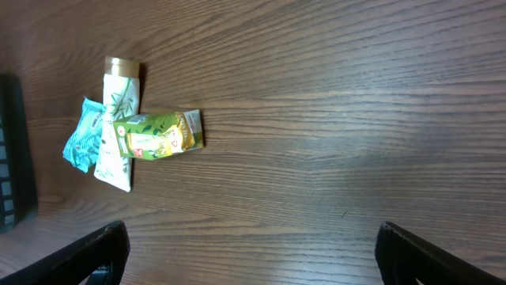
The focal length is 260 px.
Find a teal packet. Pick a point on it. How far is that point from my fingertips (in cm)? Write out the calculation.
Where the fingertips would meet: pixel (250, 235), depth ≈ 9.5 cm
Teal packet: pixel (83, 143), depth ≈ 43.2 cm
Ahead = object depth − fingertip depth = 43.2 − 9.5 = 33.7 cm
Right of the fingertips ≈ -28.4 cm
Down from the fingertips ≈ -3.1 cm
Distance = √(ahead² + right² + down²) = √(33.7² + (-28.4)² + (-3.1)²) = 44.2 cm
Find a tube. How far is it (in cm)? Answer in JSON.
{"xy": [113, 169], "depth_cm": 42.2}
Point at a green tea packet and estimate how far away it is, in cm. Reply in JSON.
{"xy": [155, 135], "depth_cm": 34.3}
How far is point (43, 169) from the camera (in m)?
0.544
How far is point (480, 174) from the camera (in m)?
0.238
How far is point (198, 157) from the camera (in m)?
0.373
